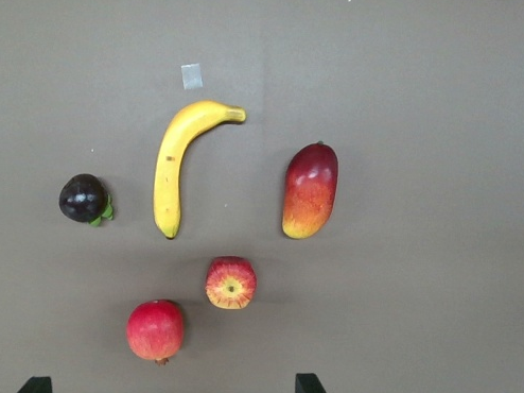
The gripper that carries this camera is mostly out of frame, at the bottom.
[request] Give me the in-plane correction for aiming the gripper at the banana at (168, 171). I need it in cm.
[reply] 3.4 cm left and 10.3 cm up
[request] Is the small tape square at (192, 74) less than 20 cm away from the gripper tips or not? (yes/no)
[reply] No
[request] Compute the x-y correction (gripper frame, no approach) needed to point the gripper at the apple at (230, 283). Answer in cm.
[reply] 4.5 cm right and 3.6 cm down
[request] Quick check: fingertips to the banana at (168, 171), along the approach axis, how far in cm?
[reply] 36.3 cm
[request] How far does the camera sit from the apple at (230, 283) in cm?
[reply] 51.5 cm
